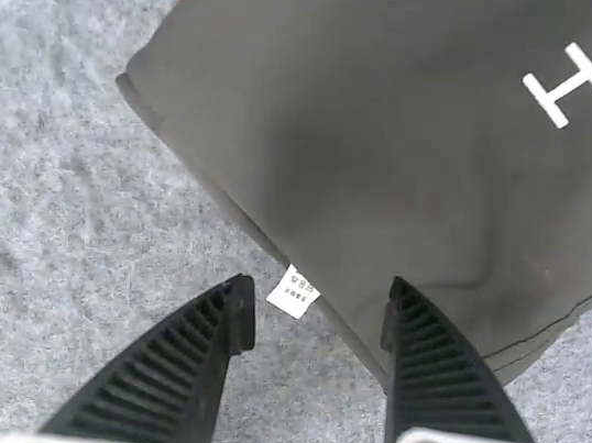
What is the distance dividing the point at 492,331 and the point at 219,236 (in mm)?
113

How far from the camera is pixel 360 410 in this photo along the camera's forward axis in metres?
0.25

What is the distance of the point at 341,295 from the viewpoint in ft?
0.53

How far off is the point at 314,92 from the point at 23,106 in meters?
0.12

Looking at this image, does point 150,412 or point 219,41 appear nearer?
point 150,412

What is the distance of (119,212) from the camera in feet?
0.69

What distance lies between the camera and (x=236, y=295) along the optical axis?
0.13 m

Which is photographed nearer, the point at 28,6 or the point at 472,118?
the point at 472,118

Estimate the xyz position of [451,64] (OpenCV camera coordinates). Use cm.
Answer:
(4.5, -4.5, 14.2)

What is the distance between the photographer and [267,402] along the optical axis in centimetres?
24.4

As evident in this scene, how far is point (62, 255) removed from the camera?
0.707 ft

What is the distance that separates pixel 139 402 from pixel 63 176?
0.14m

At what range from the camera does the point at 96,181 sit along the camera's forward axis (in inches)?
8.06

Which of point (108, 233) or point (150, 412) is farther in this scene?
point (108, 233)

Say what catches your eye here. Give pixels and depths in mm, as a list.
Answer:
- dark shirt (404,133): 146 mm

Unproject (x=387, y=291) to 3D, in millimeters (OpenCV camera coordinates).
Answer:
(30, 23, 162)

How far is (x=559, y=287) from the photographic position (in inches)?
6.25

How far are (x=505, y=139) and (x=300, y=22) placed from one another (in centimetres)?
6.9
